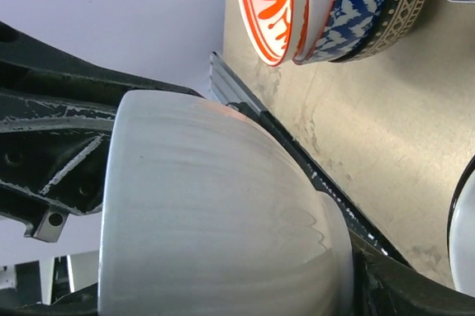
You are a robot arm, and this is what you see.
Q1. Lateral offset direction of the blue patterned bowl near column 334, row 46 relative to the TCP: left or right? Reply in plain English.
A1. Pretty sure it's right.

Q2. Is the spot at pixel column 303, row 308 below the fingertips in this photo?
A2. Yes.

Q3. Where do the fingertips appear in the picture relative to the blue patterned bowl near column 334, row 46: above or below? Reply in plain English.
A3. In the picture, the fingertips are below the blue patterned bowl near column 334, row 46.

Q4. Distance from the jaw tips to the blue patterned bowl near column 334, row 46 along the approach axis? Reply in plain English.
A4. Estimated 12.2 centimetres.

